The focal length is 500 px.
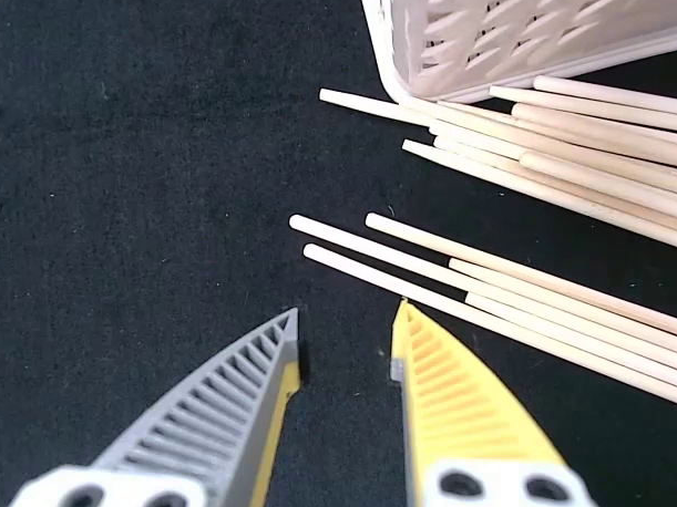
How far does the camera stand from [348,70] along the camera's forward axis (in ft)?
0.68

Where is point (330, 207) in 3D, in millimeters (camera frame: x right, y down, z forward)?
(-3, -19, 202)

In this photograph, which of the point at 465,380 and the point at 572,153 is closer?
the point at 465,380

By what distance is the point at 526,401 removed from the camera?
0.19m

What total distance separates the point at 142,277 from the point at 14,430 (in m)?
0.08

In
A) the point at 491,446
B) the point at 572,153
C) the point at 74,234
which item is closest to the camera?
the point at 491,446

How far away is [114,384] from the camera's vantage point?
0.20 meters

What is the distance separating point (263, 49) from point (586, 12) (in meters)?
0.12

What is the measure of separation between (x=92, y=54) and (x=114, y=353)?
12.9 cm

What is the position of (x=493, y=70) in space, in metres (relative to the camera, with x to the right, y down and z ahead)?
(0.057, -0.067, 0.186)

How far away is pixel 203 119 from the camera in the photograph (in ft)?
0.69

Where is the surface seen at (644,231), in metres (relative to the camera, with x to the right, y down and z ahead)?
(0.112, -0.008, 0.188)

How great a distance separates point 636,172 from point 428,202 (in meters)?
0.08

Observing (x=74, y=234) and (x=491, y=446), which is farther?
(x=74, y=234)

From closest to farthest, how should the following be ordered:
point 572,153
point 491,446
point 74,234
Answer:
1. point 491,446
2. point 572,153
3. point 74,234

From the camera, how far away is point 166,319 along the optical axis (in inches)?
8.09

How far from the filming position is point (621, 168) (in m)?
0.19

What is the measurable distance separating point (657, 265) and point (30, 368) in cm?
25.1

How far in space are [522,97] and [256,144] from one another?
0.11m

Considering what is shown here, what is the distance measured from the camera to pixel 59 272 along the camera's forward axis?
212mm

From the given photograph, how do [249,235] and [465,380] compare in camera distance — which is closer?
[465,380]

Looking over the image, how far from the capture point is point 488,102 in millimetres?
198

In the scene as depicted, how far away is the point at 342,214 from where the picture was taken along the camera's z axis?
0.20m
